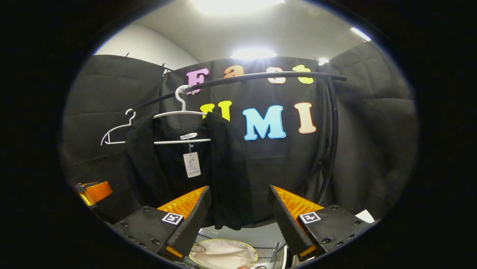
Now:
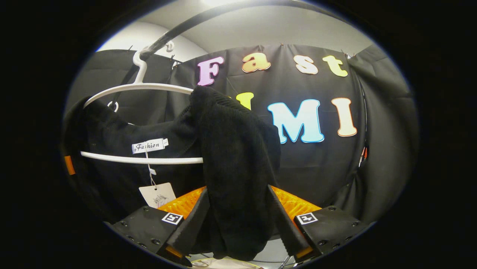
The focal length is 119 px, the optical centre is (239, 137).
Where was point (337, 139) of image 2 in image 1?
[299, 135]
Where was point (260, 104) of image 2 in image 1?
[237, 109]
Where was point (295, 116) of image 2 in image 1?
[263, 118]
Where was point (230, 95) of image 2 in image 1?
[213, 102]
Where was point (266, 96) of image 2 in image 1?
[241, 103]
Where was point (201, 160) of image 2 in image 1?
[210, 140]
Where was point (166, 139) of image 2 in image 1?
[195, 133]
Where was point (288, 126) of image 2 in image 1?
[258, 127]
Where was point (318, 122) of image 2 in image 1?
[281, 123]
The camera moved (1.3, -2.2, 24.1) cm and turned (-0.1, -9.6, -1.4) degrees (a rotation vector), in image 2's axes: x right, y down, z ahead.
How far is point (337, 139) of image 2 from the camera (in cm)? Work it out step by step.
Same point in image 1: (299, 135)
Lens distortion: too large to triangulate
Depth by eye: about 57.7 cm
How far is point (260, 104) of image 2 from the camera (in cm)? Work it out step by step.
Same point in image 1: (237, 109)
Lens distortion: too large to triangulate
Depth by eye: about 75.0 cm
